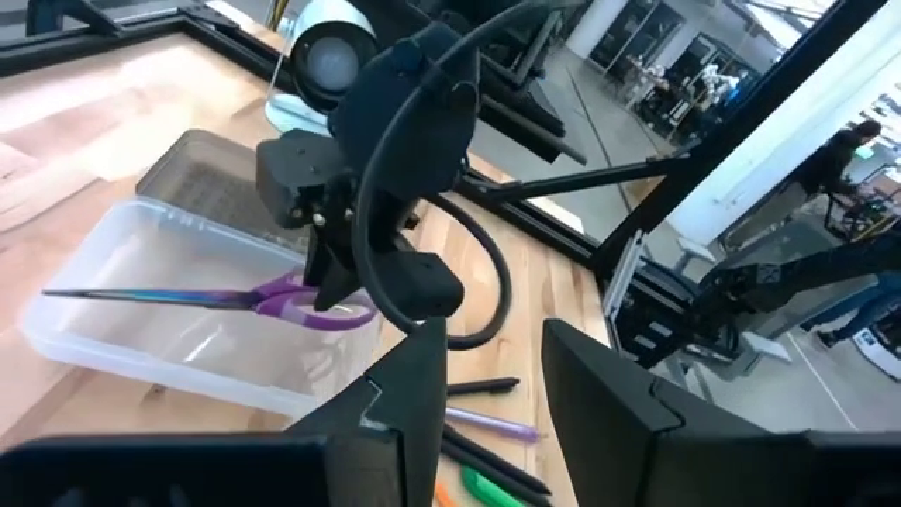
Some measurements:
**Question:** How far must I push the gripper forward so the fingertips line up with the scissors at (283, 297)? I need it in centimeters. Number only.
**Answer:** 19.4

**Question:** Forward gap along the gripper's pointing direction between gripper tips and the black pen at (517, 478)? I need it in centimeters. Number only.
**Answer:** 19.7

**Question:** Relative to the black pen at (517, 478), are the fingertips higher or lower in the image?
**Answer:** higher

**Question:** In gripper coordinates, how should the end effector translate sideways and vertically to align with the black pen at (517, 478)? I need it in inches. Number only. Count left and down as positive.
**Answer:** -1.6, 9.7

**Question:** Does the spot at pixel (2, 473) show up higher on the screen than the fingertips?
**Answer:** no

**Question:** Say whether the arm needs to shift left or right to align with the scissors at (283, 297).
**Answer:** left

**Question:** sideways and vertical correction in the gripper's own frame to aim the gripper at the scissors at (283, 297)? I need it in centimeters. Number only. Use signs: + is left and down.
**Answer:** 13.1, 7.9

